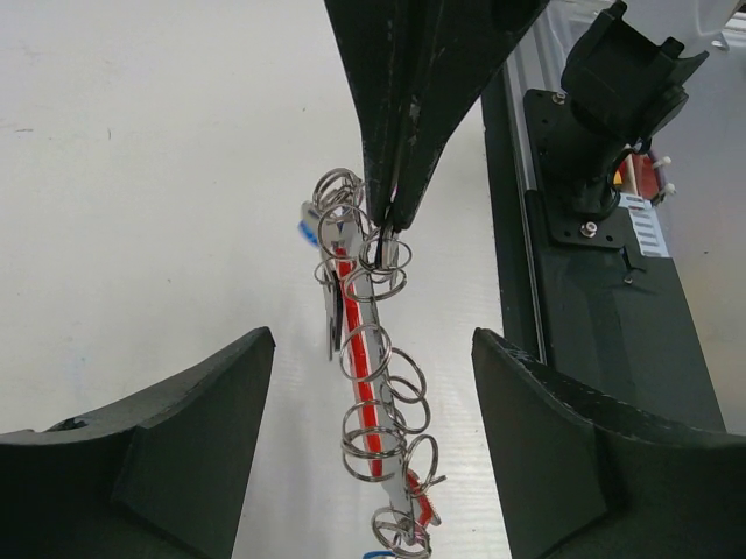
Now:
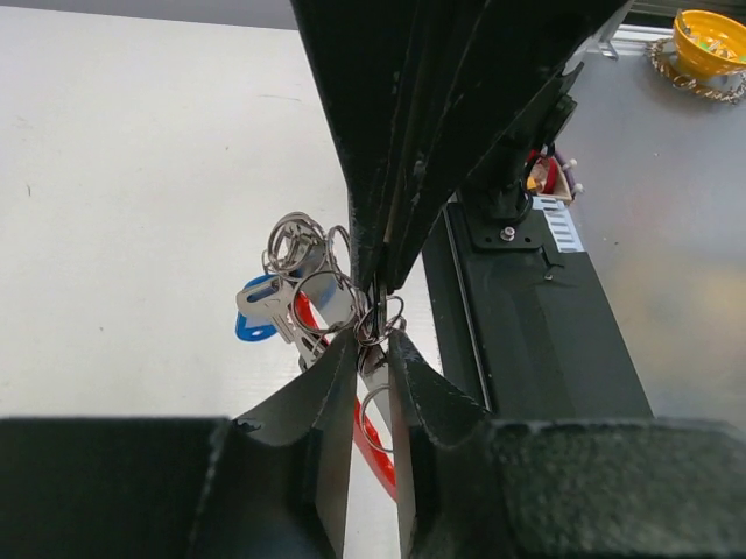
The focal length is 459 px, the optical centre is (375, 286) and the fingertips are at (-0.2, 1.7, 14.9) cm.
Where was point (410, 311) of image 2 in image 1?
[478, 298]
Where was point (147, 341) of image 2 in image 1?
[211, 298]
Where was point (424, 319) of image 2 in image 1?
[492, 309]
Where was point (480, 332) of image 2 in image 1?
[549, 329]
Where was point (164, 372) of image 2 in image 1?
[225, 330]
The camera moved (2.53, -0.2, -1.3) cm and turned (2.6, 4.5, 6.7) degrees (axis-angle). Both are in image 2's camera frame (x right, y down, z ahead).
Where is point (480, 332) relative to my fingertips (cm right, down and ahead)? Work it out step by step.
Match in image 1: (549, 329)
Lens distortion: small
Corrected for the turn = (549, 329) rotated by (-2.6, -4.5, -6.7) degrees = (514, 331)
Disparity in x = 514 - 480 = 34 px
Pixels from centre = 514 - 375 = 139 px
Depth = (focal length × move right - pixels from centre × move ahead) / disparity = (459 × 2.53 - 139 × (-1.3)) / 34 = (1161.27 - (-180.7)) / 34 = 1341.97 / 34 = 39.5 cm
Right of the camera = (x - centre x) × depth / focal length = (480 - 375) × 39.5 / 459 = 9.0 cm
Down from the camera = (y - centre y) × depth / focal length = (332 - 286) × 39.5 / 459 = 4.0 cm
Offset = (right, down, depth) - fingertips = (9.0, 4.0, 39.5) - (-0.2, 1.7, 14.9) = (9.2, 2.3, 24.6) cm
Between the fingers? no
